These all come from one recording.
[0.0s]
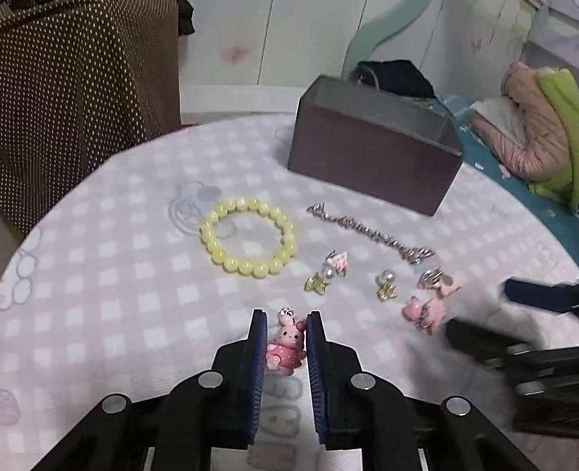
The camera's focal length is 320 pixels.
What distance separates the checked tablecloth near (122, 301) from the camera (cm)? 16.3 centimeters.
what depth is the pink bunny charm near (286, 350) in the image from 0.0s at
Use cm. 12.1 centimeters.
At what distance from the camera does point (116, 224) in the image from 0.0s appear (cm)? 20.2 centimeters.
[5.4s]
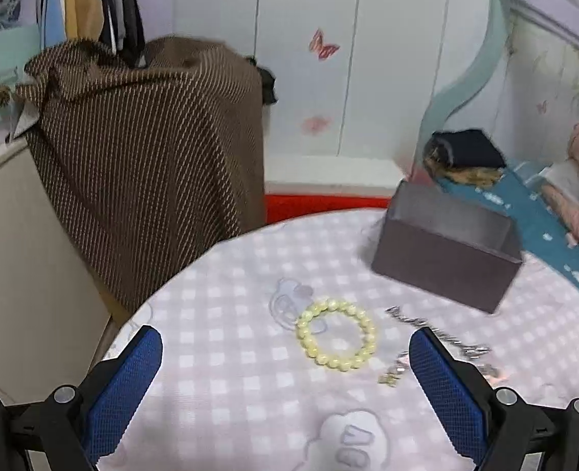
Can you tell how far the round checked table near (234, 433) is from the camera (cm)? 17.4 centimeters.
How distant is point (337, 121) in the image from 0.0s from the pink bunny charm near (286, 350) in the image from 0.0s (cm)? 17.9 centimeters.
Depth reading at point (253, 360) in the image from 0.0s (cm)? 9.0 centimeters.
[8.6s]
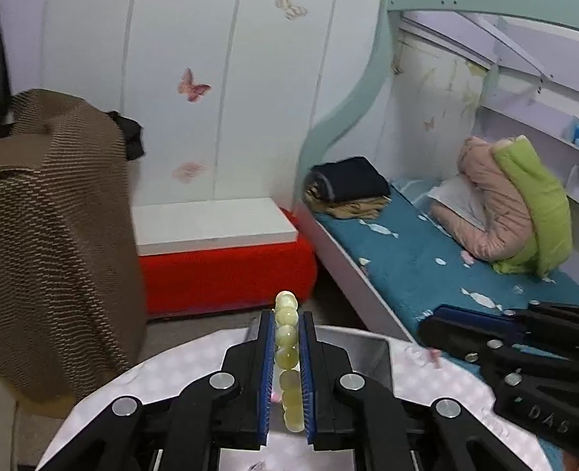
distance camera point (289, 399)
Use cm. 11.6 centimeters.
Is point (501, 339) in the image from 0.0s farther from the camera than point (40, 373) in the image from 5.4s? No.
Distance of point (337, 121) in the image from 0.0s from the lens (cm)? 23.2 centimeters.
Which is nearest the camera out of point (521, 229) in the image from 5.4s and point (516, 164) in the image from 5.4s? Point (521, 229) in the image from 5.4s.
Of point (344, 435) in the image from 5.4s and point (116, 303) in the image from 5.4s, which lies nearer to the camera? Point (344, 435) in the image from 5.4s.
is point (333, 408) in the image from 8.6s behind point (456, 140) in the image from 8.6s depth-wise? No.
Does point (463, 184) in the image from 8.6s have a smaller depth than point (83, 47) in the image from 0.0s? No.
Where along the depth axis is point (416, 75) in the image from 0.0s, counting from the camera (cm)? 113.7 centimeters.
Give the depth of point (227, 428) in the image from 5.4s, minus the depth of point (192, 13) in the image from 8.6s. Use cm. -72.4 centimeters.
